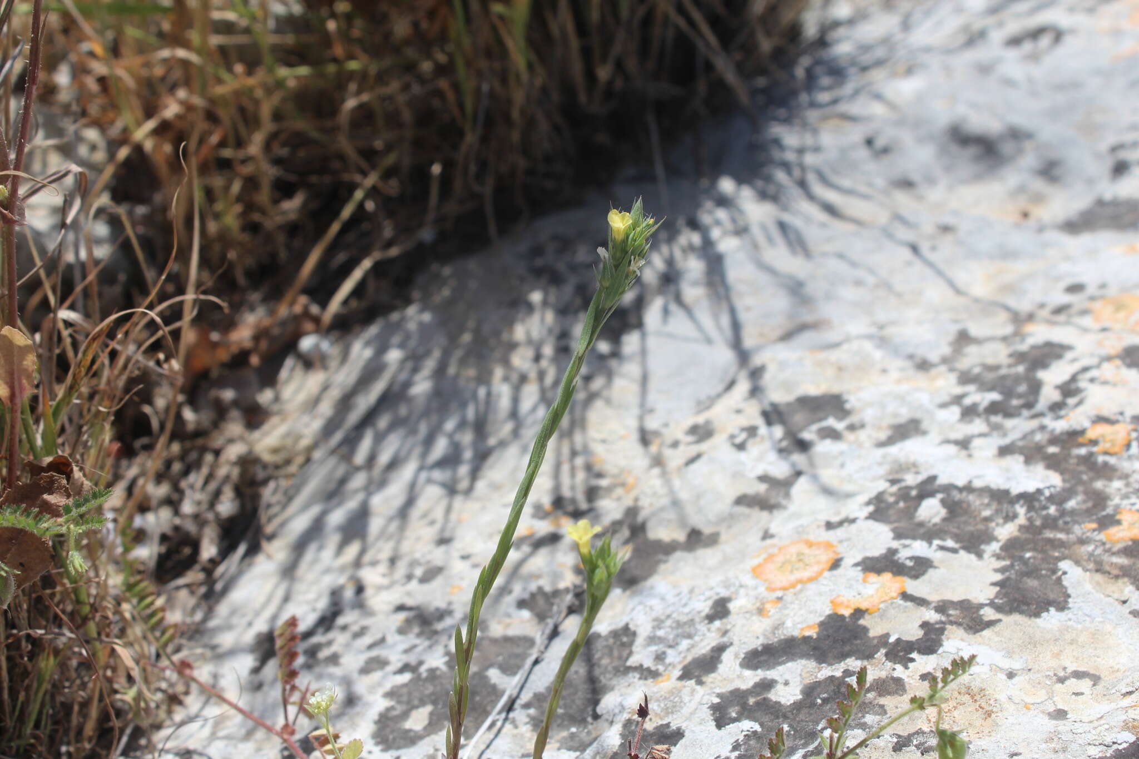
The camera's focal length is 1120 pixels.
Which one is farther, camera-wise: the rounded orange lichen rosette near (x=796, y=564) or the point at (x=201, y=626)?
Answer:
The point at (x=201, y=626) is further.
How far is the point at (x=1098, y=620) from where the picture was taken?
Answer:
It's about 0.341 m away.
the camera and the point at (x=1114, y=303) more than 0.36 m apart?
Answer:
yes
